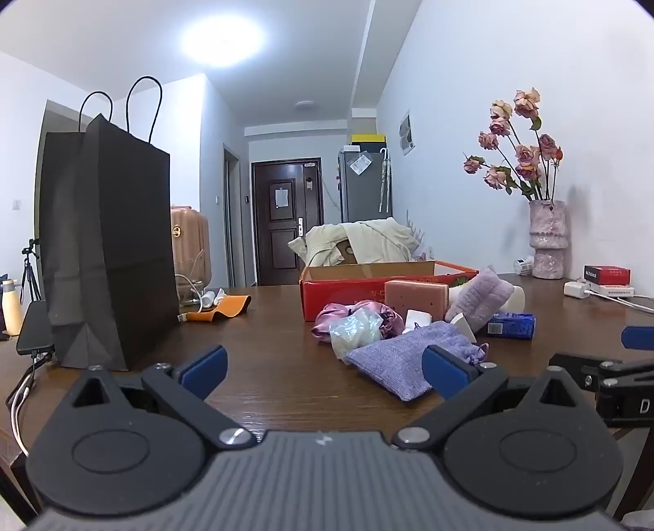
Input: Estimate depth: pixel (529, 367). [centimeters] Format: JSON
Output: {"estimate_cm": 27.0}
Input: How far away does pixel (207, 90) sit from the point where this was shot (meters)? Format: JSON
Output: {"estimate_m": 2.705}
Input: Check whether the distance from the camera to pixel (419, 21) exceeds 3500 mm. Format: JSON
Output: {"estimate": false}
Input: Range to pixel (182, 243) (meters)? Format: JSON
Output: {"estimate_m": 0.695}
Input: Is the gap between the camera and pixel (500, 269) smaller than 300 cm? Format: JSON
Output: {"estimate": true}
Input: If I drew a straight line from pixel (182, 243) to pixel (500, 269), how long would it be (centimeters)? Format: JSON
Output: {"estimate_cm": 122.0}
